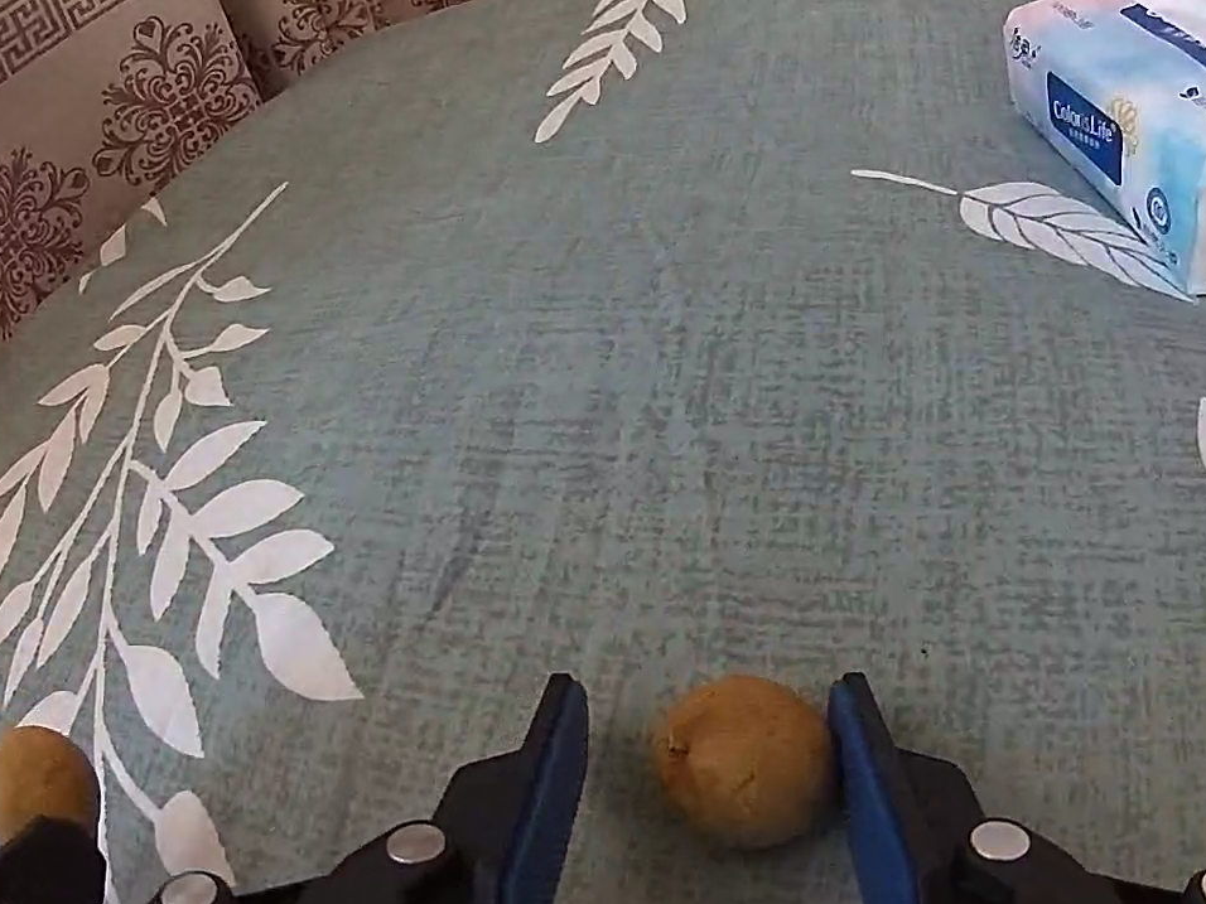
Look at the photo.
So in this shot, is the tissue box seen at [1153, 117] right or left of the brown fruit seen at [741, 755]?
right

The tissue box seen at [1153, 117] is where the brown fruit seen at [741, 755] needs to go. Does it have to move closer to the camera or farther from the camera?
farther

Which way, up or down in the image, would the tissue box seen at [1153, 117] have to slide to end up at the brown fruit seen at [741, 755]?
down

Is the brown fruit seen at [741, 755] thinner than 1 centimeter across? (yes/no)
no

